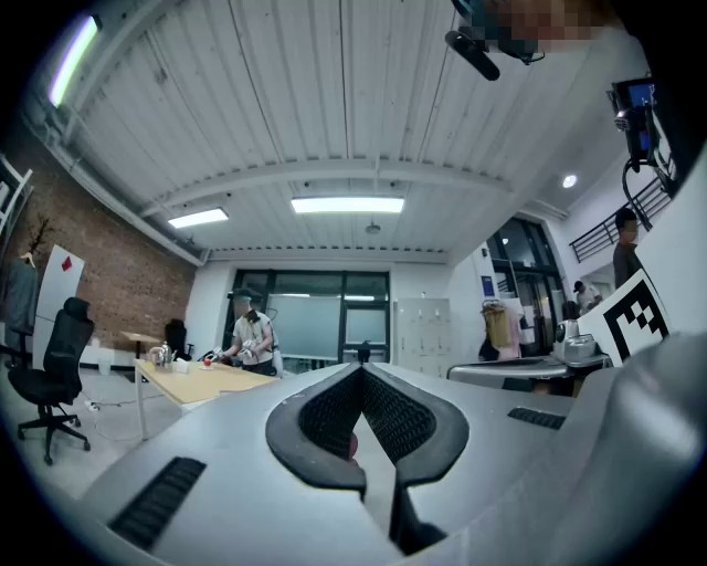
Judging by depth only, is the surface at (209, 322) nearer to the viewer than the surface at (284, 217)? No
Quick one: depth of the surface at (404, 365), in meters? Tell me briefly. Close to 2.23 m.
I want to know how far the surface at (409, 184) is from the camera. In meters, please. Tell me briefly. Somewhere near 1.74 m.
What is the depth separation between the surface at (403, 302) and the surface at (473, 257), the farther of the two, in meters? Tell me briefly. Around 0.75 m, I think.
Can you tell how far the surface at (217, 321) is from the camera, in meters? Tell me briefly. Estimated at 2.76 m.
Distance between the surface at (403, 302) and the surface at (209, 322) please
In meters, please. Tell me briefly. Around 3.85 m, point to point.
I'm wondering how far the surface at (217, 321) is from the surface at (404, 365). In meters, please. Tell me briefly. Close to 3.62 m.
